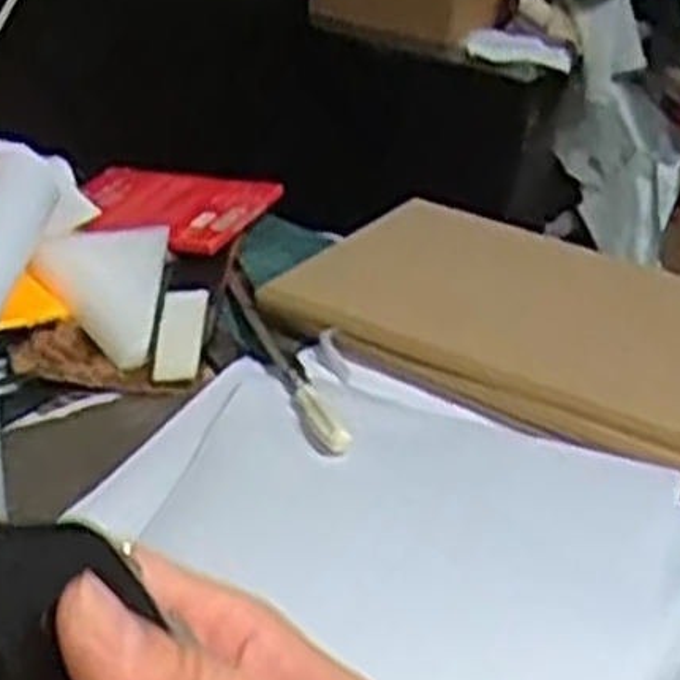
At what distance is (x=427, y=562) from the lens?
837 mm

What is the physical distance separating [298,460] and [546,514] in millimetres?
173

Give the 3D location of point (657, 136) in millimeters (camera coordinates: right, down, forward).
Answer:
(435, -277, 1792)

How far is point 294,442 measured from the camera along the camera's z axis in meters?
0.806

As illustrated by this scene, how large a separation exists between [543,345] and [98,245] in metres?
0.445

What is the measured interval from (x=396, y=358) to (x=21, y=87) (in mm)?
828

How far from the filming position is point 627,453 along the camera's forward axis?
0.838 metres

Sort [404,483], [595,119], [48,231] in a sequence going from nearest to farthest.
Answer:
[404,483]
[48,231]
[595,119]

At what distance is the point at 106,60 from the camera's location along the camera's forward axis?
151.5 centimetres

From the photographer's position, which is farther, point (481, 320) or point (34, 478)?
point (481, 320)

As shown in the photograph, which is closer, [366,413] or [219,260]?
[366,413]

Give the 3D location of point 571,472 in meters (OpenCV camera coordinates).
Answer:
(0.151, 0.086, 0.832)

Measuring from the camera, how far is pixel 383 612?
0.846 metres

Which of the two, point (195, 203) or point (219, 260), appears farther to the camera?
point (195, 203)

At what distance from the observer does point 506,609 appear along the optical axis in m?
0.844

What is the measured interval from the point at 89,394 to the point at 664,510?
0.403 metres

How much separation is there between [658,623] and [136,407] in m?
0.392

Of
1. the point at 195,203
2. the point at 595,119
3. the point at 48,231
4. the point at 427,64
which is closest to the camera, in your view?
the point at 48,231

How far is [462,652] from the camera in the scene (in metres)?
0.844

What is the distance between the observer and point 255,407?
2.705 ft

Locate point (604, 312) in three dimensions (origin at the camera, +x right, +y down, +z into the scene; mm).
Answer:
(237, -24, 1153)

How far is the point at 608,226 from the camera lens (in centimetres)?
173.8

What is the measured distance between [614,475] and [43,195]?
51.1 centimetres
